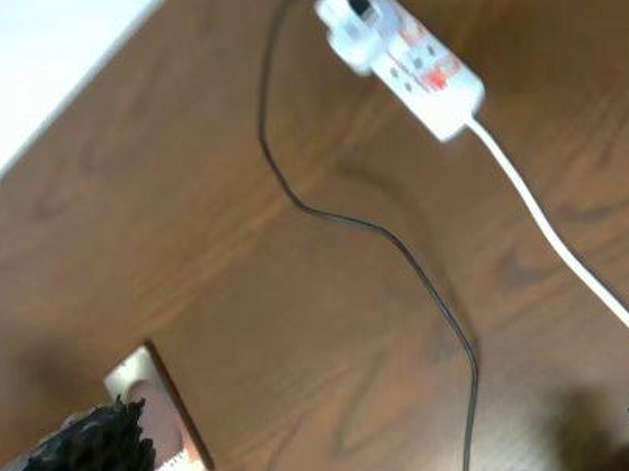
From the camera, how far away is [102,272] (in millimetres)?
654

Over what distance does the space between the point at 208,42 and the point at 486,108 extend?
354 millimetres

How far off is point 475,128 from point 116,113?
1.526 feet

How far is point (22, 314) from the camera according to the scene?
2.309ft

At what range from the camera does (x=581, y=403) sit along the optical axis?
40.0 cm

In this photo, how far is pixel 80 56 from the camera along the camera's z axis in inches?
27.11

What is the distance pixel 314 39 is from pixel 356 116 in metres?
0.11

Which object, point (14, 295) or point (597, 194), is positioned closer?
point (597, 194)

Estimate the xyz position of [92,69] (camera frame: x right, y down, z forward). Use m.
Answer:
(-0.291, -0.221, 0.711)

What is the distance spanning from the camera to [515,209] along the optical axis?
0.45 m

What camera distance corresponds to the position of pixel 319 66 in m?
0.56

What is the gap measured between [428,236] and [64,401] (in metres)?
0.49

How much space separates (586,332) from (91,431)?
0.42 m

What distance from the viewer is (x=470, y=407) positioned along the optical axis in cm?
43.7

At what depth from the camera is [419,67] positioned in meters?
0.48

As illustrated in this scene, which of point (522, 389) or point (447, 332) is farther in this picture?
point (447, 332)

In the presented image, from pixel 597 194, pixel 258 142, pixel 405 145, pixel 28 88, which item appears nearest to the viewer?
pixel 597 194

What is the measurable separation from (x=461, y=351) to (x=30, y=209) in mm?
602

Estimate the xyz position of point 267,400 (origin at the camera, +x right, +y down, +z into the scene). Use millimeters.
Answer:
(-46, 170, 528)

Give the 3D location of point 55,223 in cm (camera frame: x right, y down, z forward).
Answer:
(-33.6, -1.5, 70.4)

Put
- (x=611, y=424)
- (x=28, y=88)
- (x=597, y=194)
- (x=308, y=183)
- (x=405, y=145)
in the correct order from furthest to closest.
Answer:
(x=28, y=88) > (x=308, y=183) > (x=405, y=145) > (x=597, y=194) > (x=611, y=424)

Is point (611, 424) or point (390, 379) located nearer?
point (611, 424)

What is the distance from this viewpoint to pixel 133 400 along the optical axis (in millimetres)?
592
